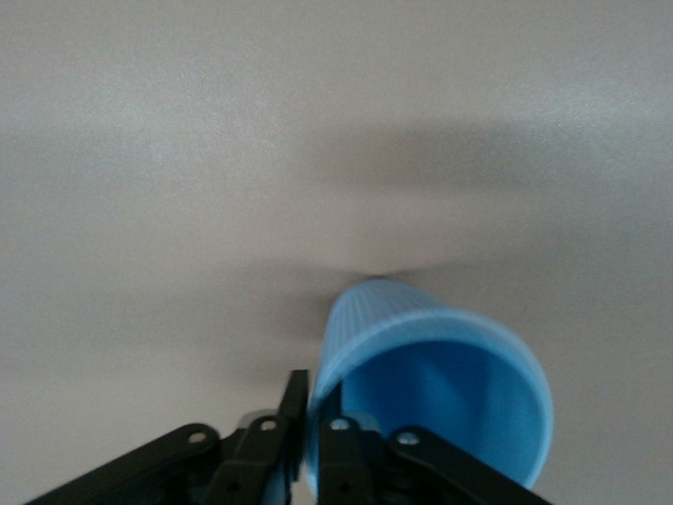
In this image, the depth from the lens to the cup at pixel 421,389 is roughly 20.7 cm.
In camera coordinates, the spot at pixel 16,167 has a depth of 20.8 cm.
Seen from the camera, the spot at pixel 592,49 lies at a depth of 19.4 cm.
